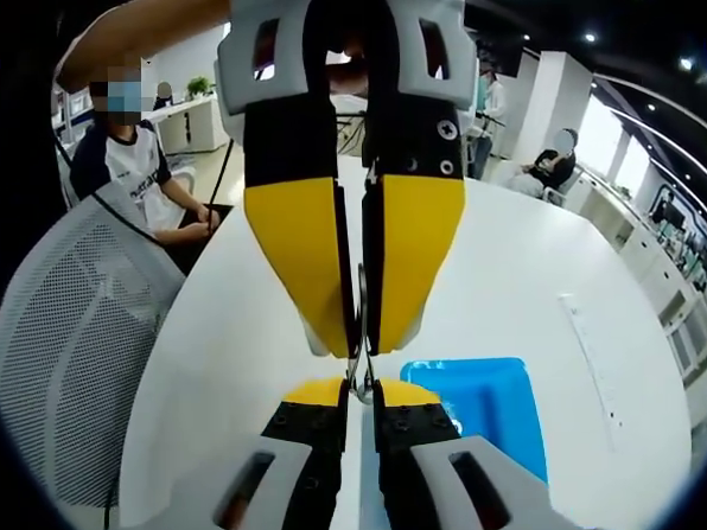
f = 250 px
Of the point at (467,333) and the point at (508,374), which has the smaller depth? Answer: point at (508,374)
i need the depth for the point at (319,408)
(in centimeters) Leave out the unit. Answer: 7.8
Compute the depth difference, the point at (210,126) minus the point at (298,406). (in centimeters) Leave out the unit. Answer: 231.9
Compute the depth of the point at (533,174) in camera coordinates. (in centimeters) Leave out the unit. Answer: 165.2
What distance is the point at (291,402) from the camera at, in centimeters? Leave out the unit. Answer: 8.0
